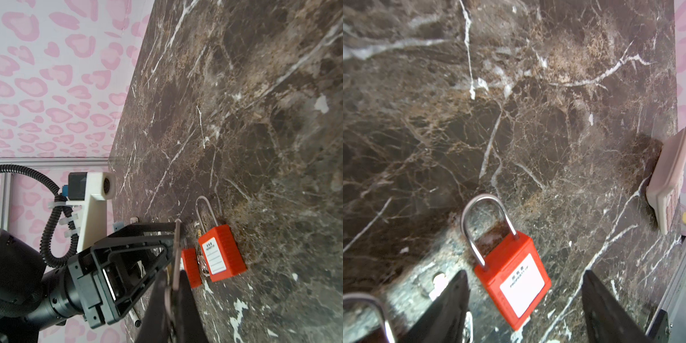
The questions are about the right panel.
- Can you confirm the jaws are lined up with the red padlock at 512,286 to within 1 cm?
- no
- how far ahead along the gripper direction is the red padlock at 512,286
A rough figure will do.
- Around 0.02 m forward.
